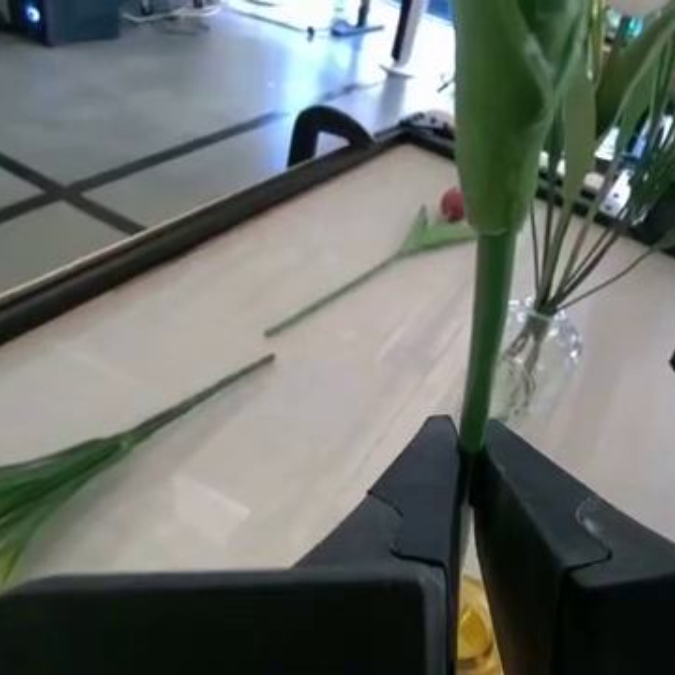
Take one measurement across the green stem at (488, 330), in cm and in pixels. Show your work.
Actual size ≈ 3.3 cm
Endpoints: (477, 451), (497, 235)
Size in the image = sqrt((497 - 477)^2 + (451 - 235)^2) = 217 px
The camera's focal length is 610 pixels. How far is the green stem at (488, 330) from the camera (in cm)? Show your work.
Depth = focal length * actual size / size in the image = 610 * 3.3 / 217 = 9.3 cm
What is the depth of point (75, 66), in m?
2.680
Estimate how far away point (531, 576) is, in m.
0.068
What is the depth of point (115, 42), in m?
3.011
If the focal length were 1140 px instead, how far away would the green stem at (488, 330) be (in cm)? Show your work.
Depth = focal length * actual size / size in the image = 1140 * 3.3 / 217 = 17.3 cm
